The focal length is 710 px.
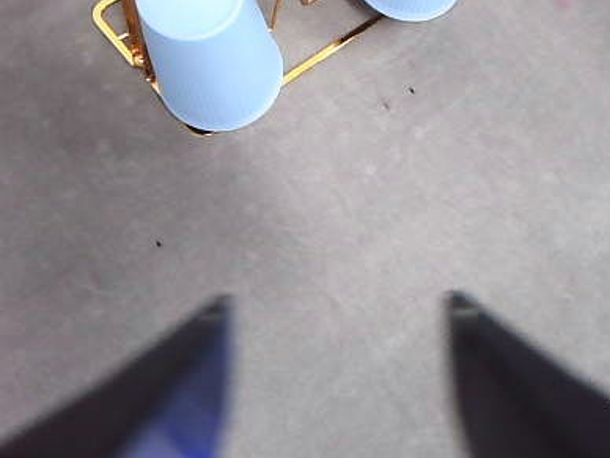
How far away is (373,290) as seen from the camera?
0.481 meters

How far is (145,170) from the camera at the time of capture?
488mm

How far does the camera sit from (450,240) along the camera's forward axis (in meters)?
0.498

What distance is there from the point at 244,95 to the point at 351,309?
0.516 ft

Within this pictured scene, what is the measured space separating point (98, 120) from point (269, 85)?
129mm

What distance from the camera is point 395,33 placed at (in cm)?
54.4

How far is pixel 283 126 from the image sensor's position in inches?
20.07

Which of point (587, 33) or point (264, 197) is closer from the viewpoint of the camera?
point (264, 197)

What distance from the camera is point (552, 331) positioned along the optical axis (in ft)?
1.597

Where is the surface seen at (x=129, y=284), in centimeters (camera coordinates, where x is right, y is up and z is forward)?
(-11.1, -3.5, 46.5)

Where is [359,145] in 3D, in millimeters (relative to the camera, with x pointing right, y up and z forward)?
(39, 60, 512)

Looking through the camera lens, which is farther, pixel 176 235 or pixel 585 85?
pixel 585 85

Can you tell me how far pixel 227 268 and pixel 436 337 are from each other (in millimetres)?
146

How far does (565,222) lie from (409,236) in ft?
0.386

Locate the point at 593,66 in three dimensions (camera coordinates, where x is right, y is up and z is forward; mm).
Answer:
(231, 129, 555)

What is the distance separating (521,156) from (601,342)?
14.2cm

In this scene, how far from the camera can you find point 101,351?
1.480ft

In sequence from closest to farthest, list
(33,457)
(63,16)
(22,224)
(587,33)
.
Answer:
(33,457), (22,224), (63,16), (587,33)

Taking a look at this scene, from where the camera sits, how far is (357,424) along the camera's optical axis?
1.493 feet

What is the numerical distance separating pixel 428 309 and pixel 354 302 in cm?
5.0

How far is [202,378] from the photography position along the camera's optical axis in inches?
4.36

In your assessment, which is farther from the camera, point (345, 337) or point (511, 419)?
point (345, 337)

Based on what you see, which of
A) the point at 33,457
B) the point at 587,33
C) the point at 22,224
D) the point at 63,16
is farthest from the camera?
the point at 587,33
